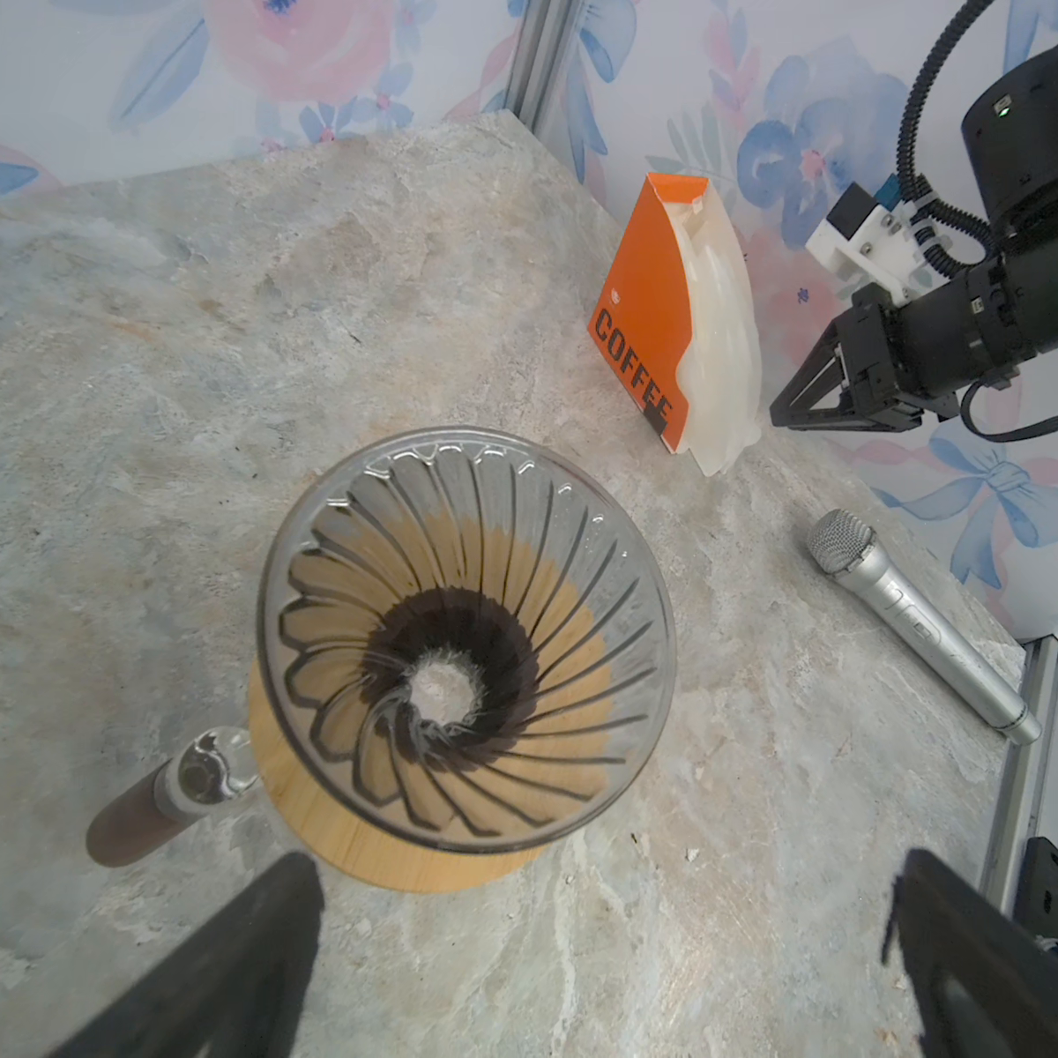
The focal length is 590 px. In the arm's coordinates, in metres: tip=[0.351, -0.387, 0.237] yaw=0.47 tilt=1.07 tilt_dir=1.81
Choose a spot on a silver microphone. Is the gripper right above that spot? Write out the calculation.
Silver microphone: pixel (848, 553)
Where the gripper would land: (413, 920)
Error right in the image ~ 0.283 m
Error up in the image ~ 0.225 m
Image right, in the arm's axes = (cos(yaw), sin(yaw)) = (cos(0.47), sin(0.47)) = (0.892, 0.453)
Image up, in the arm's axes = (-sin(yaw), cos(yaw)) = (-0.453, 0.892)
Move = error right * image right + error up * image up = 0.283 * (0.892, 0.453) + 0.225 * (-0.453, 0.892) = (0.151, 0.329) m
Target = tip + move = (0.351, -0.387) + (0.151, 0.329) = (0.502, -0.058) m
Distance to move = sqrt(0.151**2 + 0.329**2) = 0.362 m
Lined up (within 0.02 m)? 0.362 >= 0.02, so no
